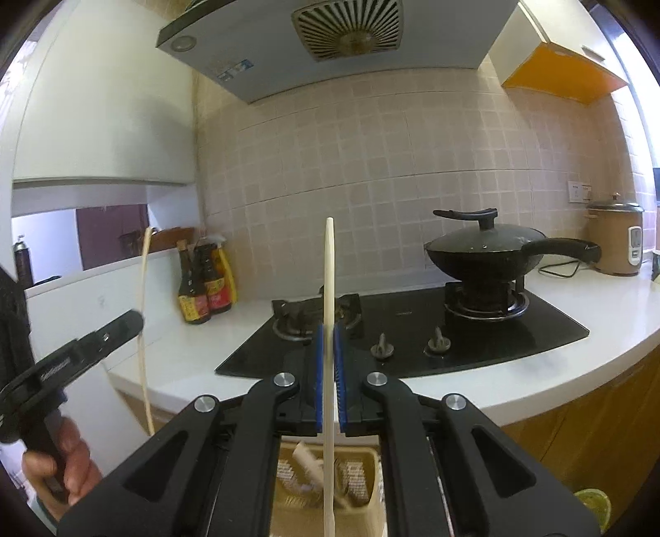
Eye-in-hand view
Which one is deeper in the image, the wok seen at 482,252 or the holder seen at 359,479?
The wok is further away.
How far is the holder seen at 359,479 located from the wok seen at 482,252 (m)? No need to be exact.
Somewhere around 0.41 m.
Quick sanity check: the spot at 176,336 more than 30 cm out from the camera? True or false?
True
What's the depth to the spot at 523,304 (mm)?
The camera is 450 mm from the spot at 523,304.
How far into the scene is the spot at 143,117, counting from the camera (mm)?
Depth: 579 mm.
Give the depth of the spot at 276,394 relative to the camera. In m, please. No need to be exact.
Looks like 0.07 m.
